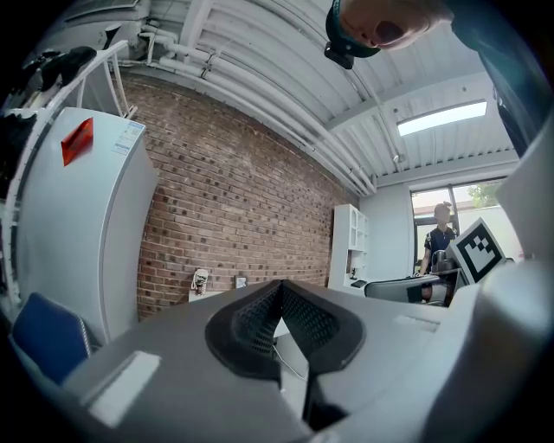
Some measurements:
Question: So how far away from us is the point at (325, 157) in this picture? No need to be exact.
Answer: 1.7 m

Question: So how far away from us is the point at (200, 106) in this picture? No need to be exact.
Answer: 0.9 m

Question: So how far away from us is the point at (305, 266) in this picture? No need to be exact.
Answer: 1.5 m

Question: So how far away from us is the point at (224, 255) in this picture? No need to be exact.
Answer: 1.0 m

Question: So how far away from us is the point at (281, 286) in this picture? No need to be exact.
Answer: 0.1 m

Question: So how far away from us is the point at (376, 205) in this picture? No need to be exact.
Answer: 2.4 m

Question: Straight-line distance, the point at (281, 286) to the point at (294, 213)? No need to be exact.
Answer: 1.4 m

